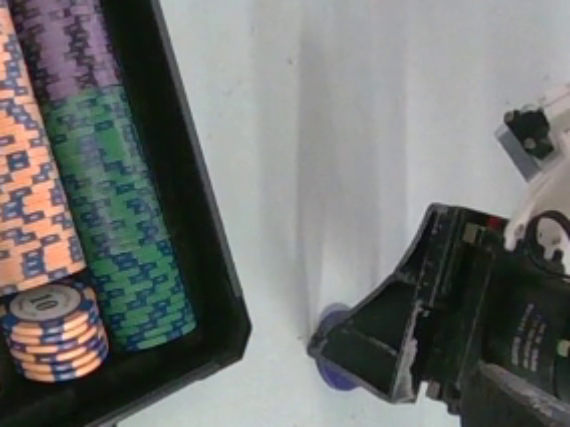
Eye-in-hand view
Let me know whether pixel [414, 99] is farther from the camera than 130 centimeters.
no
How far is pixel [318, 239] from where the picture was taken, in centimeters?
~51.1 centimeters
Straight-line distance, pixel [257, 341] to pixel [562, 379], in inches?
~6.1 inches
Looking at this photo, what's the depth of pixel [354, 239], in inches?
~21.1 inches
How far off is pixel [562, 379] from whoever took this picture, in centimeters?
~39.2 centimeters
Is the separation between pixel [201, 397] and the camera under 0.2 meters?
no
